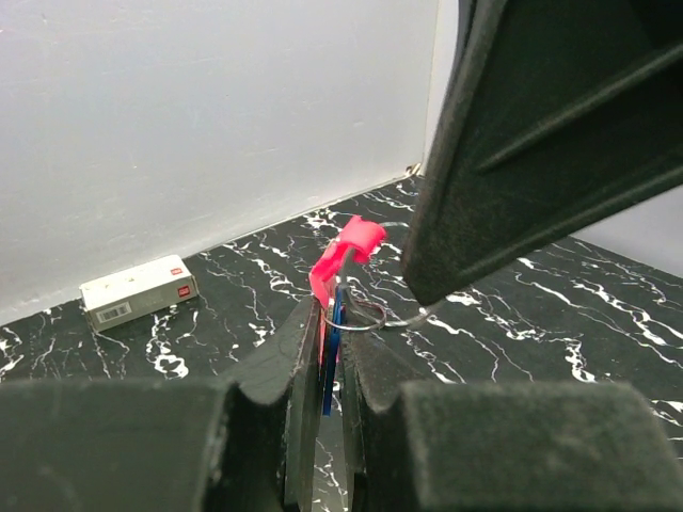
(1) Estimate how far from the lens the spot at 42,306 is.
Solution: 488 mm, roughly.
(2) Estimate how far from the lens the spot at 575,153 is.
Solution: 94 mm, roughly.
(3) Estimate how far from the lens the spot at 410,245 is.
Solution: 110 mm, roughly.
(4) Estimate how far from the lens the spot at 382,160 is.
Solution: 780 mm, roughly.
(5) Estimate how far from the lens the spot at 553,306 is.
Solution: 464 mm, roughly.
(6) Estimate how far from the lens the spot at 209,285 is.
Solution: 513 mm, roughly.
